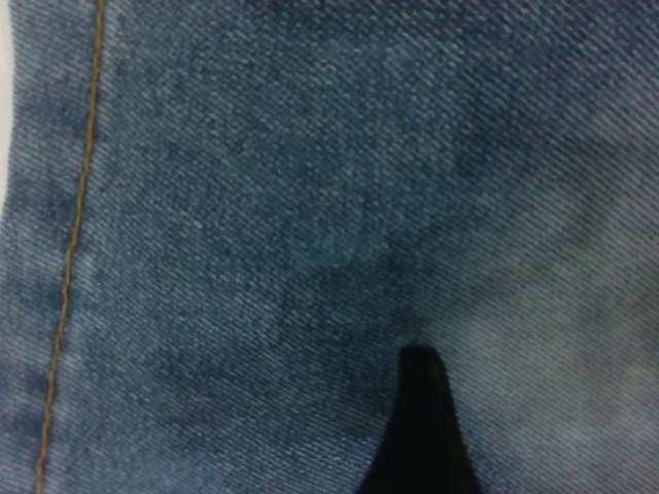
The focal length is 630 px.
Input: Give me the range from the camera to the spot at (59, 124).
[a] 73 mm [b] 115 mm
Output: b
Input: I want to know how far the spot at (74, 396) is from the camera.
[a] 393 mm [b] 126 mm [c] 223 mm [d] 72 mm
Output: b
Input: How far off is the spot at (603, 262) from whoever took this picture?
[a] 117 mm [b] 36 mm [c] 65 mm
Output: a
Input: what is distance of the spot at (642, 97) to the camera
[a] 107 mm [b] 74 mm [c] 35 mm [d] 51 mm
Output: a
